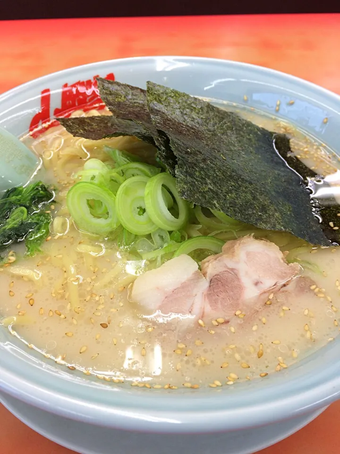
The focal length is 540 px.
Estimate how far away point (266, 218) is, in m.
0.22
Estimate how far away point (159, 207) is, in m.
0.23
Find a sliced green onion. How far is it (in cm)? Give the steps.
Pixel: (134, 206)
Edge pixels: (129, 178), (139, 234)
Span in pixels = √((139 - 129)² + (234 - 178)²) = 57 px
Physical span ≈ 2.5 cm
Depth = focal length × physical span / span in pixels = 540 × 2.5 / 57 = 23.7 cm
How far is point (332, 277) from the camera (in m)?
0.23
